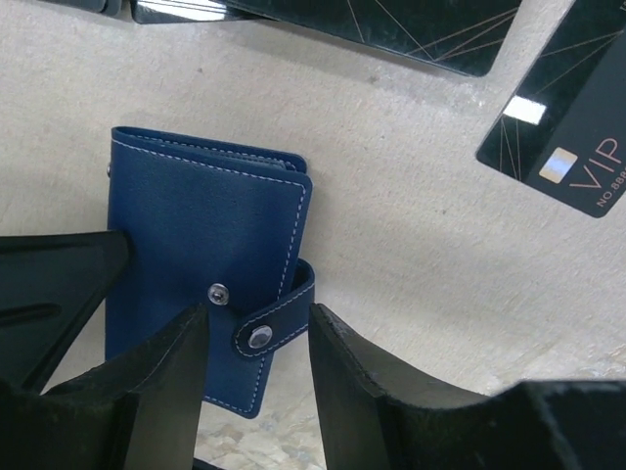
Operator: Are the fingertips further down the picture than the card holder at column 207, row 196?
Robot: Yes
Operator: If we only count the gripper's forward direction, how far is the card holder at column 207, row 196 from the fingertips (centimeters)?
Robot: 3.0 cm
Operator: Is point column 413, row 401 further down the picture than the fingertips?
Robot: Yes
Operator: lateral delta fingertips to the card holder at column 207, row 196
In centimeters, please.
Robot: Left by 1.7 cm
